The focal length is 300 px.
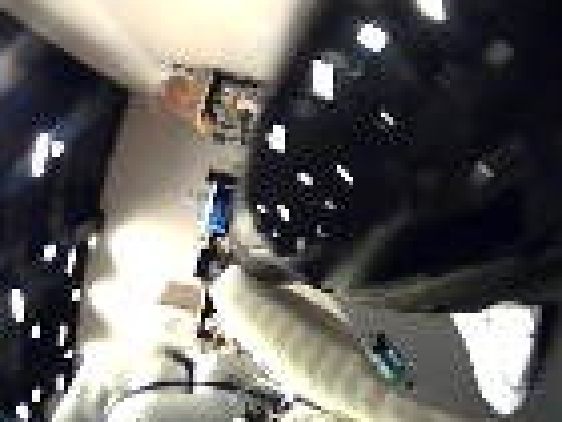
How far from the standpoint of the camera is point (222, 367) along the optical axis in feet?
2.01

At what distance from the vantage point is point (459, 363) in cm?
32.2

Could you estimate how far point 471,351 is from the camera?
0.995 feet

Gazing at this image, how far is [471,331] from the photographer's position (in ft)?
1.01
